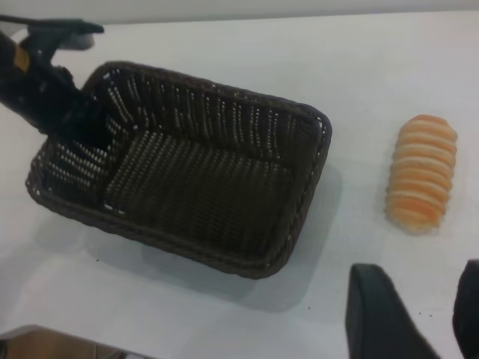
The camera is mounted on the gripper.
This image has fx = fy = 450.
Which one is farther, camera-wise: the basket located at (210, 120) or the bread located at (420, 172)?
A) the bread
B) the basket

B

